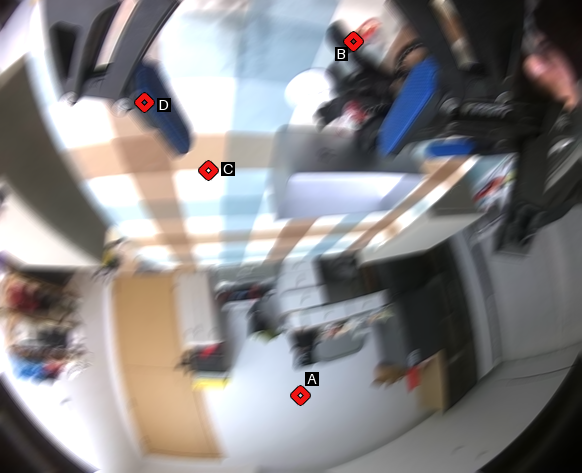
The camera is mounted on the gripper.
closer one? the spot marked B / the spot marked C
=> The spot marked B.
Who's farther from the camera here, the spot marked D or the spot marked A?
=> The spot marked A.
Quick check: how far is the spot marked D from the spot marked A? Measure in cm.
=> 240.6 cm.
